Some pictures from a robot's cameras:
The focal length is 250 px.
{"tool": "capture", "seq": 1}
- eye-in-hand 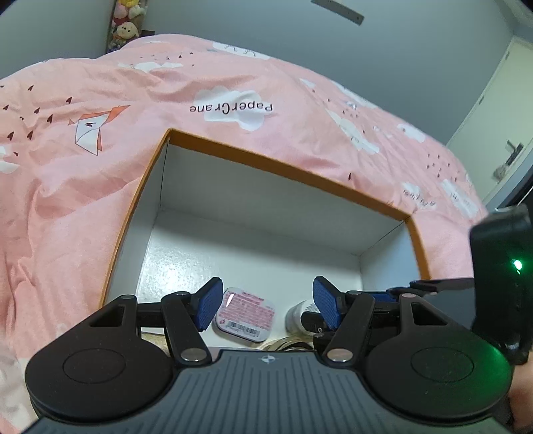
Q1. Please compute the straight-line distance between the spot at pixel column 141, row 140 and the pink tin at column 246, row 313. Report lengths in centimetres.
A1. 27 centimetres

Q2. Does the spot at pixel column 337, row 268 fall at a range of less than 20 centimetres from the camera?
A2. No

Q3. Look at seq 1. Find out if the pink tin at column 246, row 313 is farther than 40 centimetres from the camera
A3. No

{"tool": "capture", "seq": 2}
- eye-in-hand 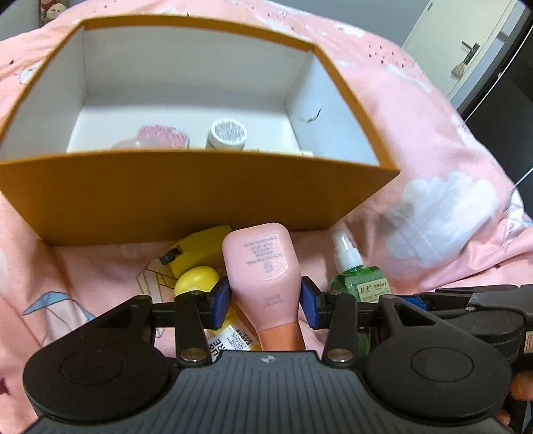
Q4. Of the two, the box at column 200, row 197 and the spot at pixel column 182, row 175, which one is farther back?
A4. The box at column 200, row 197

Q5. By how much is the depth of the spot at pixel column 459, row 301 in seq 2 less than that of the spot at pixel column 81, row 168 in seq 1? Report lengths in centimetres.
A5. 10 centimetres

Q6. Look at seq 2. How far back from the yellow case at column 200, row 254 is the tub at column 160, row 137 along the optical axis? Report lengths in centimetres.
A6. 5 centimetres

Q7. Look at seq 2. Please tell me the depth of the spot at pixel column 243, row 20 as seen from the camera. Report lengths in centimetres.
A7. 43 centimetres

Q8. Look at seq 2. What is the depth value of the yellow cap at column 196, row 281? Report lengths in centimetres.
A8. 17 centimetres

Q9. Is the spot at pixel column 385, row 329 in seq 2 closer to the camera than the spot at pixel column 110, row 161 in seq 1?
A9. Yes

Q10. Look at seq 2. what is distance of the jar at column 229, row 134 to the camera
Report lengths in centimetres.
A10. 24 centimetres

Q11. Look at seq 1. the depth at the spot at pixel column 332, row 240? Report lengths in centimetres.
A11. 33 centimetres

